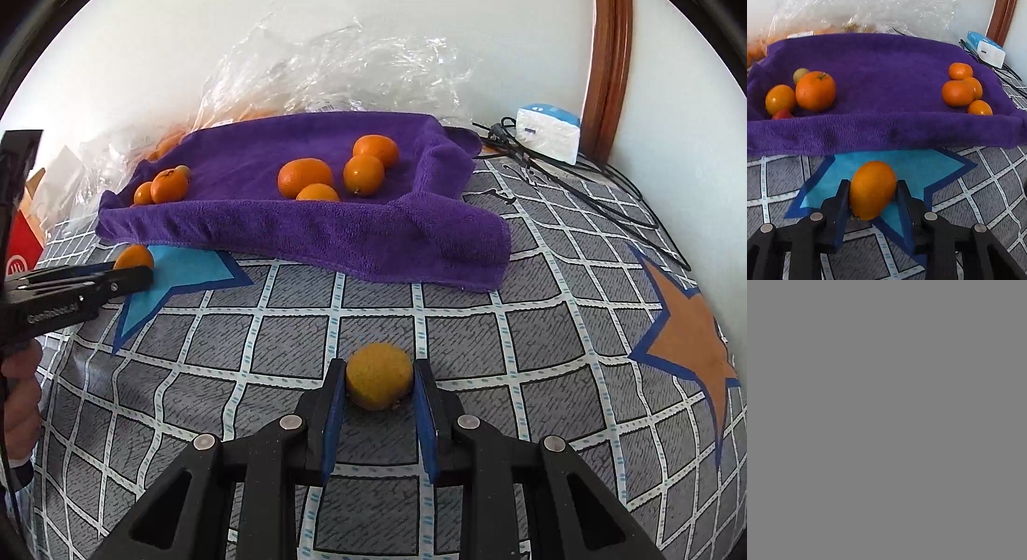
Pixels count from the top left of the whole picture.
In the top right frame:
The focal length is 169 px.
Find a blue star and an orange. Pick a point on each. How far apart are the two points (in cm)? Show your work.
Blue star: at (919, 165), depth: about 14.3 cm
Orange: at (872, 189), depth: about 10.1 cm
Difference across the image: about 4.2 cm
Depth difference = 14.3 - 10.1 = 4.2 cm
Total distance = sqrt(difference across the image^2 + depth difference^2) = sqrt(4.2^2 + 4.2^2) = 5.9 cm
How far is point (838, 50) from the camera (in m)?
0.241
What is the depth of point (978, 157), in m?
0.153
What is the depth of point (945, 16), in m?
0.286
